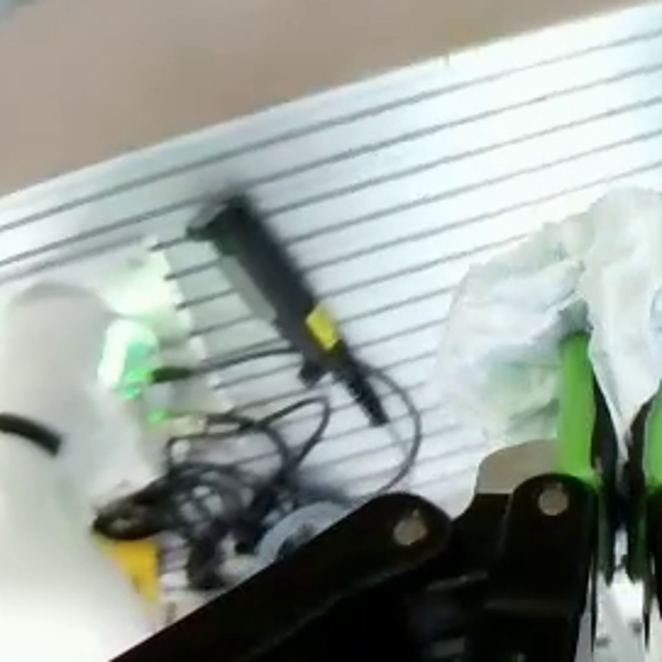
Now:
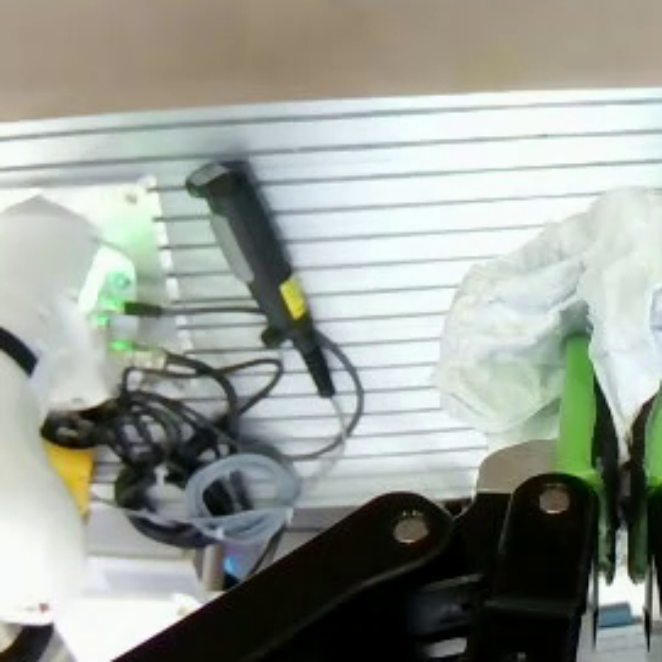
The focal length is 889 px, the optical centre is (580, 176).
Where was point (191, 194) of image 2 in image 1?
[195, 241]
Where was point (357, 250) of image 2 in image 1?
[381, 261]
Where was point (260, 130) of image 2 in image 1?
[252, 159]
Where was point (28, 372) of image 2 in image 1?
[52, 454]
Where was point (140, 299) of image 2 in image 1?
[166, 364]
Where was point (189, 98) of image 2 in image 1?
[163, 127]
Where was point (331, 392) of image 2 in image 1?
[383, 420]
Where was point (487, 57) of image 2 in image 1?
[461, 9]
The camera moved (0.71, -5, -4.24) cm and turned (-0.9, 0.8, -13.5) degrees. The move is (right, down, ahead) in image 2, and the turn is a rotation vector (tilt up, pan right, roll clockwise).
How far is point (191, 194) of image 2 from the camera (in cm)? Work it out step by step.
Match in image 1: (195, 241)
Lens distortion: too large to triangulate
Estimated depth ~ 70.6 cm
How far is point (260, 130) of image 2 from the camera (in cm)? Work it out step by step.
Match in image 1: (252, 159)
Lens distortion: too large to triangulate
Estimated depth ~ 73.5 cm
